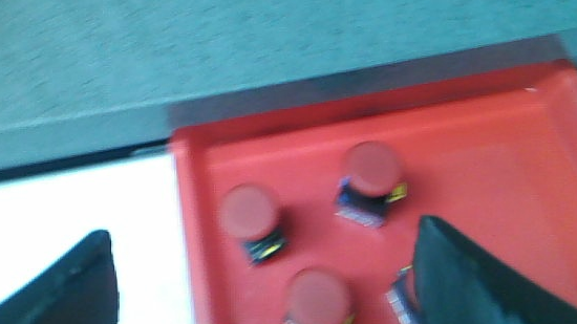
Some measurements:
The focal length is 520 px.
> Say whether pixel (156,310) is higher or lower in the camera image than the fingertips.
In the camera image, pixel (156,310) appears lower than the fingertips.
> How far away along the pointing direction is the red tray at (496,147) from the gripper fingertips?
It's 28.6 centimeters.
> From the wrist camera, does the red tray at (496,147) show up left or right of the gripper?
Pretty sure it's right.
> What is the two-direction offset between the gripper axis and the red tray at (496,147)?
You'd move 18.5 centimeters to the right and 9.4 centimeters down.
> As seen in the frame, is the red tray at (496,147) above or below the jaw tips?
The red tray at (496,147) appears above the jaw tips in the frame.
